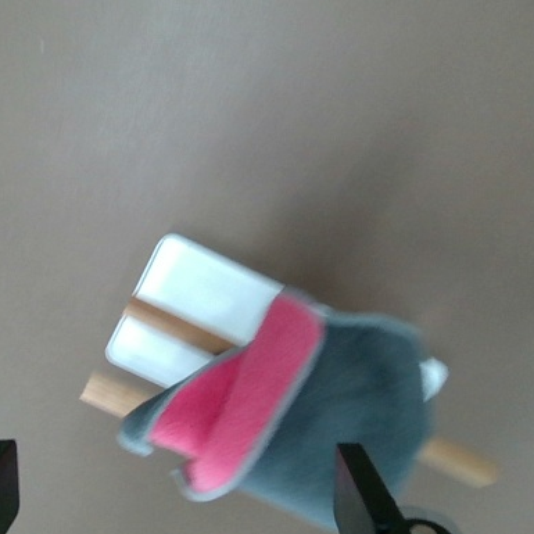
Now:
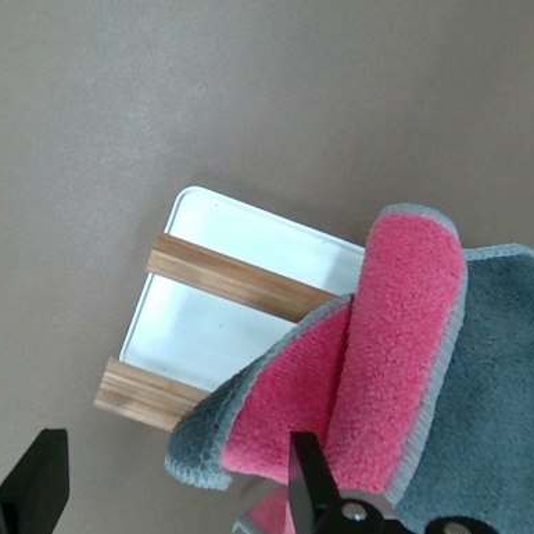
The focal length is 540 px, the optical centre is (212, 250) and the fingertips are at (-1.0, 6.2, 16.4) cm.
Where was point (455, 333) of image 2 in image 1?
[302, 381]
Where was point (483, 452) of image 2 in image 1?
[308, 450]
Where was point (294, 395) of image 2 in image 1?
[197, 406]
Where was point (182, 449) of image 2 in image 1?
[128, 429]
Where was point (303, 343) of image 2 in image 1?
[208, 375]
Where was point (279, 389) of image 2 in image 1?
[189, 401]
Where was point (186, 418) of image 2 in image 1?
[131, 413]
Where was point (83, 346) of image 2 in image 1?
[80, 349]
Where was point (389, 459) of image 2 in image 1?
[241, 449]
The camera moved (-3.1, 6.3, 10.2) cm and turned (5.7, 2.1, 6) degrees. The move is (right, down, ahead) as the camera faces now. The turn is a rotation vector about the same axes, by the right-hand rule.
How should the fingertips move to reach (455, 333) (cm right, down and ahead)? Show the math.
Same point in image 1: (302, 381)
Lens distortion: small
With the camera's turn undone = (302, 381) rotated by (-5.7, -2.1, -6) degrees = (300, 429)
Parallax in x = 300 − 455 = -155 px
Pixels from centre = 300 − 212 = 88 px
Depth = (focal length × move right − pixels from centre × move ahead) ÷ parallax = (540 × (-3.1) − 88 × 10.2) ÷ (-155) = (-1674 − 897.6) ÷ (-155) = -2571.6 ÷ (-155) = 16.6 cm
Right of the camera = (x − centre x) × depth ÷ focal length = (455 − 212) × 16.6 ÷ 540 = 7.5 cm
Down from the camera = (y − centre y) × depth ÷ focal length = (333 − 250) × 16.6 ÷ 540 = 2.6 cm
Offset = (right, down, depth) − fingertips = (7.5, 2.6, 16.6) − (-1.0, 6.2, 16.4) = (8.5, -3.6, 0.2) cm
Would the fingertips close on that exact spot? no
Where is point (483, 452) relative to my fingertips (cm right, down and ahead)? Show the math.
Same point in image 1: (308, 450)
Lens distortion: small
With the camera's turn undone = (308, 450) rotated by (-5.7, -2.1, -6) degrees = (315, 501)
Parallax in x = 315 − 483 = -168 px
Pixels from centre = 315 − 212 = 103 px
Depth = (focal length × move right − pixels from centre × move ahead) ÷ parallax = (540 × (-3.1) − 103 × 10.2) ÷ (-168) = (-1674 − 1050.6) ÷ (-168) = -2724.6 ÷ (-168) = 16.2 cm
Right of the camera ≈ 8.2 cm
Down from the camera ≈ 6.2 cm
Offset = (right, down, depth) − fingertips = (8.2, 6.2, 16.2) − (-1.0, 6.2, 16.4) = (9.2, 0.0, -0.2) cm
Would the fingertips close on that exact spot? no
